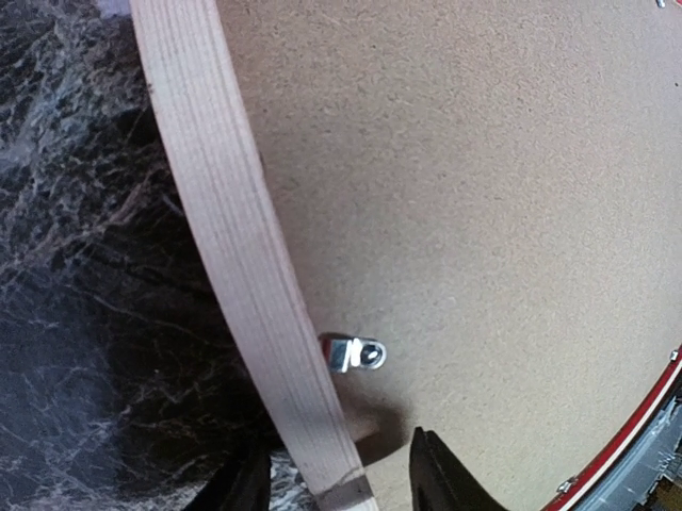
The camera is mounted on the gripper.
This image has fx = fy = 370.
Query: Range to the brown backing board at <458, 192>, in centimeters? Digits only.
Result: 9.3
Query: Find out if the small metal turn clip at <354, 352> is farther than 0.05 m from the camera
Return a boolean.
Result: true
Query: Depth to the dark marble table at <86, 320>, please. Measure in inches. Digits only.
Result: 2.8
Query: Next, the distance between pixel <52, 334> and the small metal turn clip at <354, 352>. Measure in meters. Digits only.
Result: 0.076
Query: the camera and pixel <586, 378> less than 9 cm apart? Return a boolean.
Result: false
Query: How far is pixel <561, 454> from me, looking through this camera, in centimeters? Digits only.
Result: 15.0
